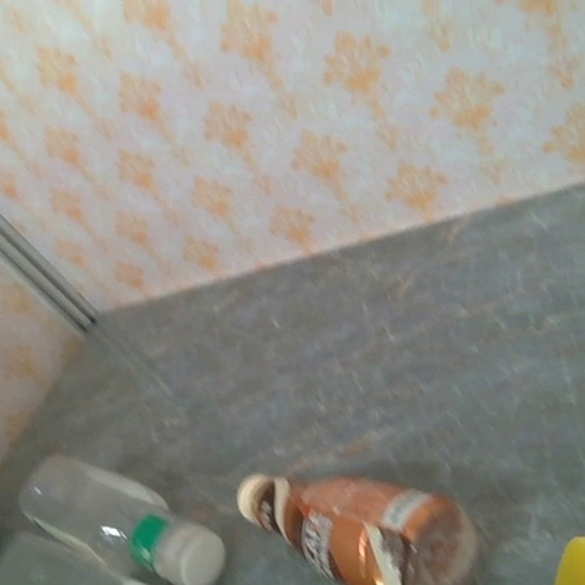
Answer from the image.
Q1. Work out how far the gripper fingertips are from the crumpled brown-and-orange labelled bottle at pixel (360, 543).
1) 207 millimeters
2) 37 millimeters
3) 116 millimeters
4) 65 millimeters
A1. 1)

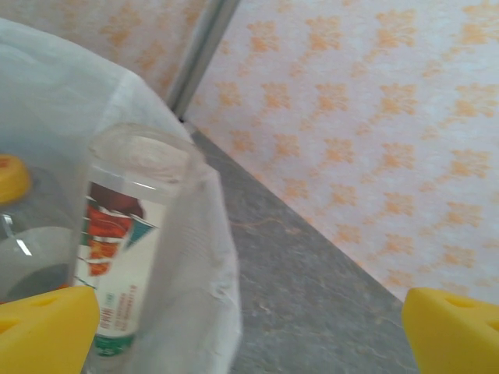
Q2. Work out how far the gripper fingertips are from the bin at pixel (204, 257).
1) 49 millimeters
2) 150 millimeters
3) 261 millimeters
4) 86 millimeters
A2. 4)

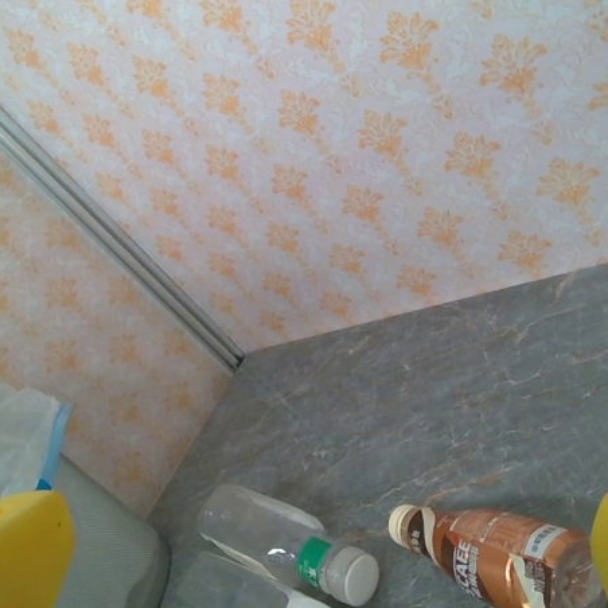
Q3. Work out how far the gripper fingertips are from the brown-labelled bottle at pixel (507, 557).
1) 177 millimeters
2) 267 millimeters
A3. 2)

